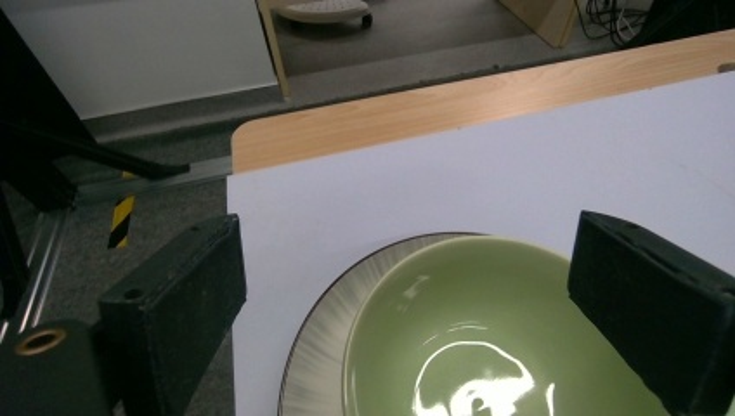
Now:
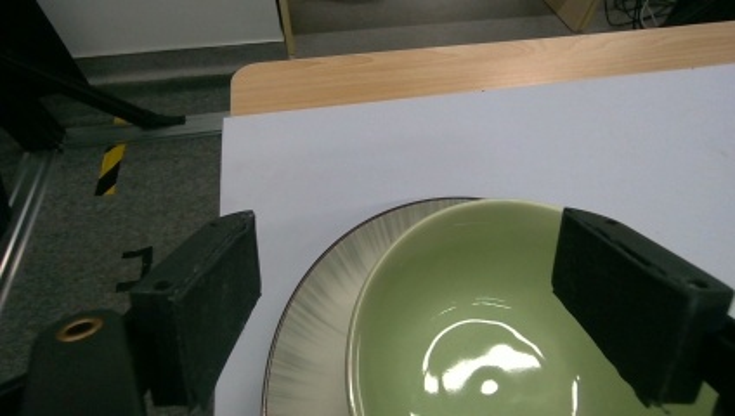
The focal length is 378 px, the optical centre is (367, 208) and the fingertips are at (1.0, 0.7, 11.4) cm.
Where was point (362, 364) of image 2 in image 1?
[358, 390]
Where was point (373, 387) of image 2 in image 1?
[369, 411]
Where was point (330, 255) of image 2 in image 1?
[328, 296]
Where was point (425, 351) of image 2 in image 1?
[417, 374]
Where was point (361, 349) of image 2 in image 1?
[356, 375]
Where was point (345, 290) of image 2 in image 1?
[344, 325]
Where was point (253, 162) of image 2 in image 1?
[256, 214]
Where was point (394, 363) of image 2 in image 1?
[389, 387]
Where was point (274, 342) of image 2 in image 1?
[284, 378]
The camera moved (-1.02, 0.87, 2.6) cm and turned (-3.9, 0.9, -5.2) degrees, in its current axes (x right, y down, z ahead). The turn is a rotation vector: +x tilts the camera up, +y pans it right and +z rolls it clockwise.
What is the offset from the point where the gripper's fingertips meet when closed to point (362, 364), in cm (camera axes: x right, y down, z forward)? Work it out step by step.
In image 1: (358, 390)
Lens distortion: small
Without the rotation = (358, 390) rotated by (3.9, -0.9, 5.2) degrees = (338, 358)
Disparity in x = 338 − 362 = -24 px
Pixels from centre = 338 − 367 = -29 px
Depth = (focal length × move right − pixels from centre × move ahead) / disparity = (378 × (-1.02) − (-29) × 2.6) / (-24) = (-385.56 − (-75.4)) / (-24) = -310.16 / (-24) = 12.9 cm
Right of the camera = (x − centre x) × depth / focal length = (362 − 367) × 12.9 / 378 = -0.2 cm
Down from the camera = (y − centre y) × depth / focal length = (364 − 208) × 12.9 / 378 = 5.3 cm
Offset = (right, down, depth) − fingertips = (-0.2, 5.3, 12.9) − (1.0, 0.7, 11.4) = (-1.2, 4.6, 1.5) cm
Between the fingers? no
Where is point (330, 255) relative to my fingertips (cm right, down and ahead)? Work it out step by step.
In image 1: (328, 296)
Lens distortion: small
Without the rotation = (328, 296) rotated by (3.9, -0.9, 5.2) degrees = (316, 265)
Disparity in x = 316 − 330 = -14 px
Pixels from centre = 316 − 367 = -51 px
Depth = (focal length × move right − pixels from centre × move ahead) / disparity = (378 × (-1.02) − (-51) × 2.6) / (-14) = (-385.56 − (-132.6)) / (-14) = -252.96 / (-14) = 18.1 cm
Right of the camera = (x − centre x) × depth / focal length = (330 − 367) × 18.1 / 378 = -1.8 cm
Down from the camera = (y − centre y) × depth / focal length = (255 − 208) × 18.1 / 378 = 2.3 cm
Offset = (right, down, depth) − fingertips = (-1.8, 2.3, 18.1) − (1.0, 0.7, 11.4) = (-2.8, 1.6, 6.7) cm
Between the fingers? no
